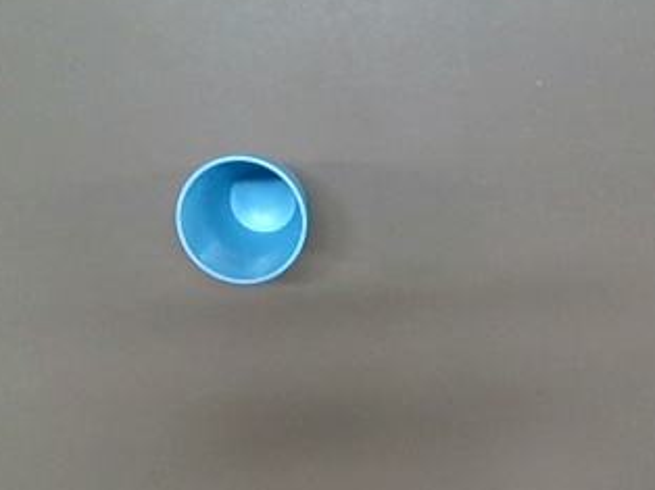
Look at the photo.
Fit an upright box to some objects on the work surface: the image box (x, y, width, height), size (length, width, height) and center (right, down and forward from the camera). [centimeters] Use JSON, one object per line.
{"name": "blue cup", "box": [175, 154, 134, 130], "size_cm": [7.5, 7.4, 8.4], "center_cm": [-5.4, -2.0, 55.9]}

